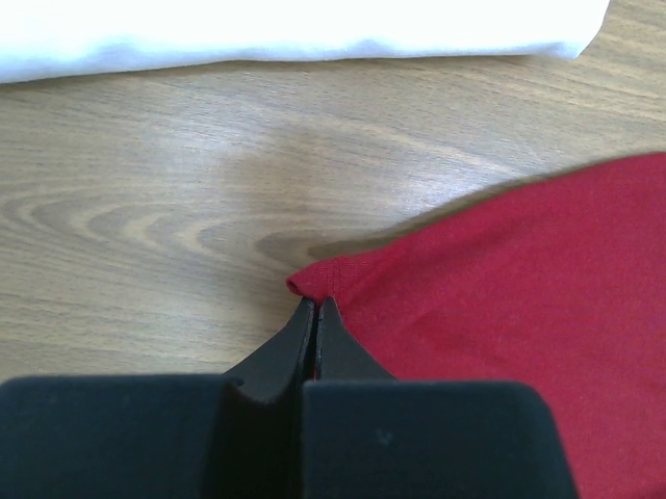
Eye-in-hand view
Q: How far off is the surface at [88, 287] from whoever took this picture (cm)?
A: approx. 17.6 centimetres
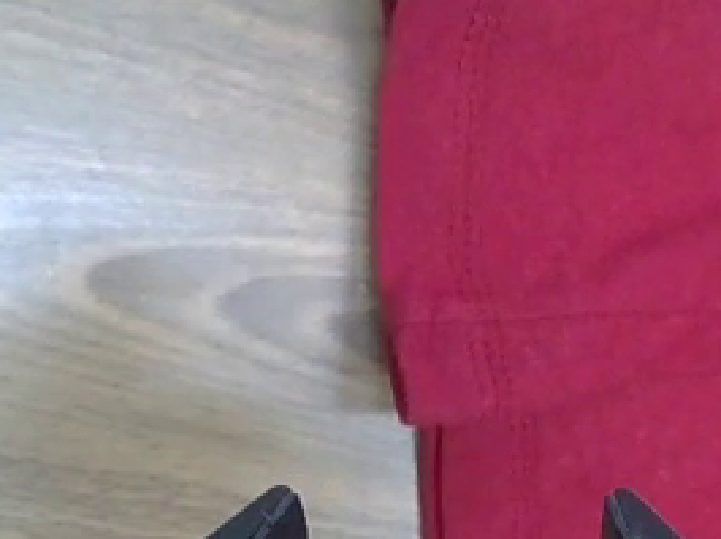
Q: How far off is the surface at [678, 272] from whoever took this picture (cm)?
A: approx. 23.9 centimetres
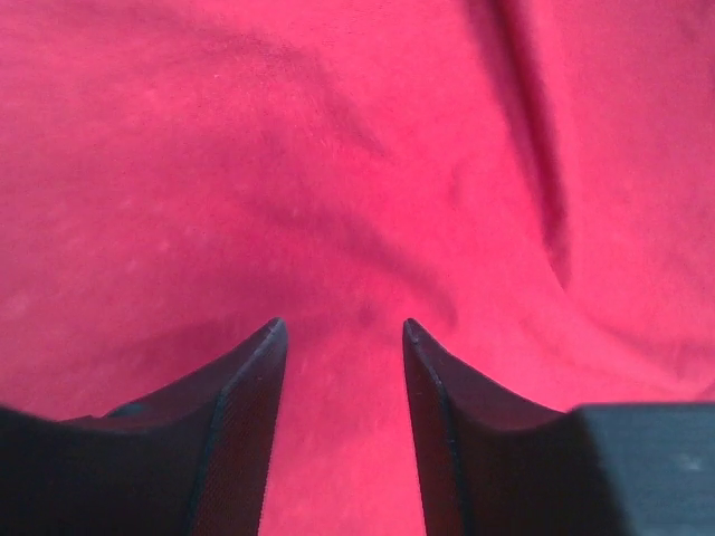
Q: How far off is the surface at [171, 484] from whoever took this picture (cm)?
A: approx. 6.1 centimetres
